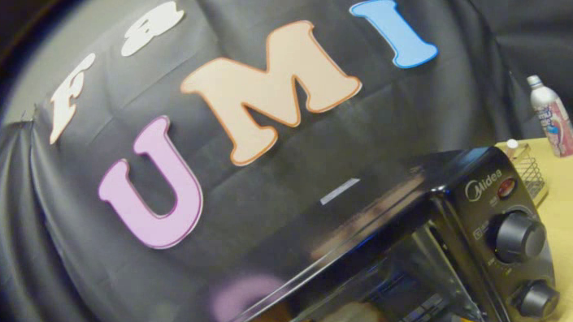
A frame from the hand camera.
Give me the range from the camera to the point at (278, 118). In mm, please. A rough figure will do. Leave out the unit.
614
Estimate the camera's range to the point at (518, 297). In mm, please. A rough figure will do. Leave out the unit.
96
How far is the point at (223, 251) from me, looking through this camera, in mm? A rough figure will do. Leave out the unit.
584
What's the camera's distance to the point at (561, 242), in mm? A rough figure will do. Leave out the unit.
165
How far do you reckon the point at (223, 251) is from the point at (561, 242), in mm? A rough figure will do. Leave out the unit.
638
